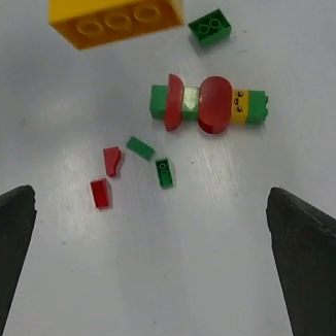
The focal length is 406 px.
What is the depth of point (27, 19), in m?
0.566
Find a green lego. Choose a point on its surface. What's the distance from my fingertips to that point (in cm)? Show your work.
Where the fingertips would meet: pixel (149, 196), depth ≈ 14.9 cm
Green lego: pixel (209, 26), depth ≈ 51.6 cm
Forward = object depth − fingertip depth = 51.6 − 14.9 = 36.7 cm
Right of the fingertips ≈ 6.4 cm
Down from the fingertips ≈ -17.1 cm
Total distance = √(forward² + right² + down²) = √(36.7² + 6.4² + (-17.1)²) = 41.0 cm
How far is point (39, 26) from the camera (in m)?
0.561
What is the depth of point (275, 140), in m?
0.488
